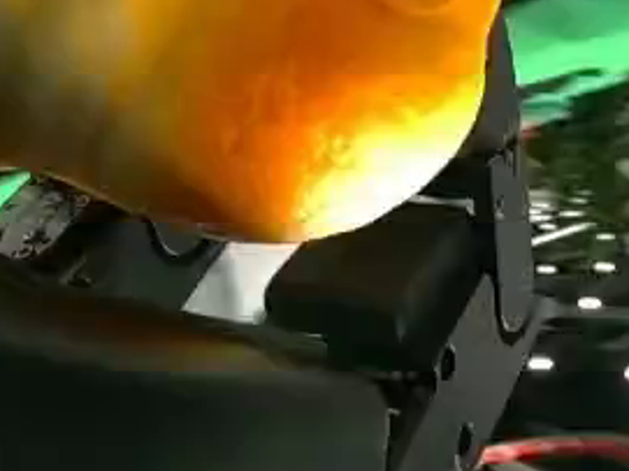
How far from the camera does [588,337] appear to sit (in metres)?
4.837

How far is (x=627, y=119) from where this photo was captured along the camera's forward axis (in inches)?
151.83

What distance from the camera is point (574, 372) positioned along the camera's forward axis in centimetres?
487.4

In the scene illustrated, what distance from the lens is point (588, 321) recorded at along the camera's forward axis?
4.829 meters
